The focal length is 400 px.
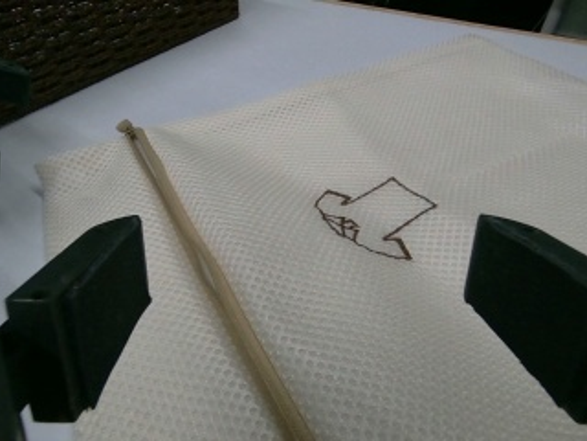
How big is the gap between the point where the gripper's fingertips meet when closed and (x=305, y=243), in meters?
0.079

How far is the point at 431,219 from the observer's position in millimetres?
215

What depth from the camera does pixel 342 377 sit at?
0.473 feet

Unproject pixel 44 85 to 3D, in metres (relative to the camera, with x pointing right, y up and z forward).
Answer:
(-0.203, 0.110, 0.311)

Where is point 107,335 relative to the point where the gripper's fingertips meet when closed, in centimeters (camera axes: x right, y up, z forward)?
(-3.8, -1.6, -3.8)

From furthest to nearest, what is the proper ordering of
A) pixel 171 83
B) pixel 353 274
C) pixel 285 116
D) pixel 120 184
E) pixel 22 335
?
pixel 171 83 → pixel 285 116 → pixel 120 184 → pixel 353 274 → pixel 22 335

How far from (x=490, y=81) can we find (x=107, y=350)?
32.5 centimetres

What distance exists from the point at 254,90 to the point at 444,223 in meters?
0.192

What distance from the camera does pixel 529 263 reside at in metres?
0.080

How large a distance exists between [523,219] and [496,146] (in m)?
0.064

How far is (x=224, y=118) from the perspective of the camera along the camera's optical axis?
288 mm

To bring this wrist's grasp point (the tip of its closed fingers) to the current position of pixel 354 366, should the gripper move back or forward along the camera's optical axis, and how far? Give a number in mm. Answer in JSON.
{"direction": "forward", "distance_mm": 35}

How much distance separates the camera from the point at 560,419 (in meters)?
0.147

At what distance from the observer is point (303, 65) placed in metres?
0.357

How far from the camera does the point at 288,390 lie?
141mm

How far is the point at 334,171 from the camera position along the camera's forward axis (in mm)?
246

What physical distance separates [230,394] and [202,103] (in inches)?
9.27

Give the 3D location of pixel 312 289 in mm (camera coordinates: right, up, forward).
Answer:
(8, -29, 171)

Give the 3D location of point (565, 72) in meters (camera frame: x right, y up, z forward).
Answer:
(0.219, 0.119, 0.333)

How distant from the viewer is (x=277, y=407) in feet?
0.461

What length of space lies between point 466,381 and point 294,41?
346mm

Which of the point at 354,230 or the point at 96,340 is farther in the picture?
the point at 354,230

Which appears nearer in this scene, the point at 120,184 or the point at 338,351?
the point at 338,351

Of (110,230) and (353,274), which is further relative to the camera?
(353,274)

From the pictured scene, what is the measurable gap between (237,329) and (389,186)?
0.413ft

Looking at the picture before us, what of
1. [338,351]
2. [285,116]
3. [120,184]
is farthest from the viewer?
[285,116]

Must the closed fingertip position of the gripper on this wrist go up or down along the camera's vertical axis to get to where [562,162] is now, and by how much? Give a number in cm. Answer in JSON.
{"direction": "up", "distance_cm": 4.1}
